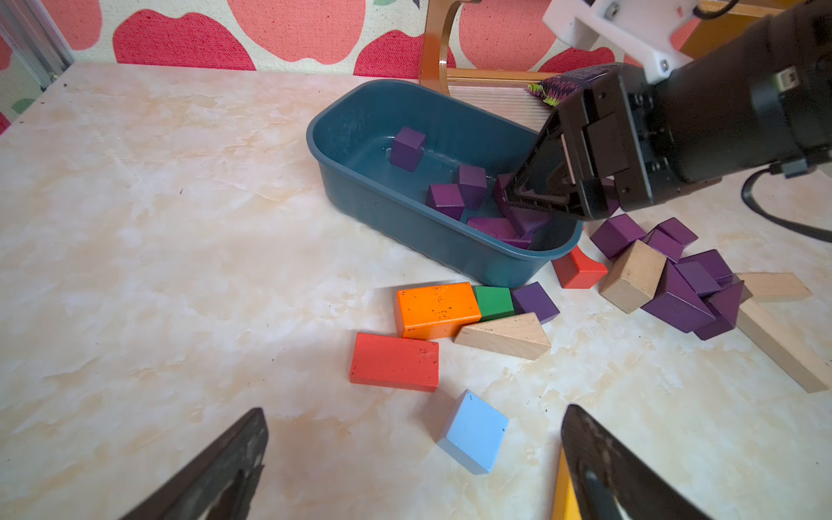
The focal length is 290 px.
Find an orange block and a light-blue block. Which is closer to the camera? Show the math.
Orange block: pixel (434, 311), depth ~ 20.9 cm
Light-blue block: pixel (475, 427), depth ~ 17.0 cm
Comparison: 17.0 < 20.9
Answer: light-blue block
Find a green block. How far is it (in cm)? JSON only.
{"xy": [495, 304], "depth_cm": 23.4}
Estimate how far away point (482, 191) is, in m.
0.294
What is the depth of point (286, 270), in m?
0.245
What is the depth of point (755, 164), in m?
0.110
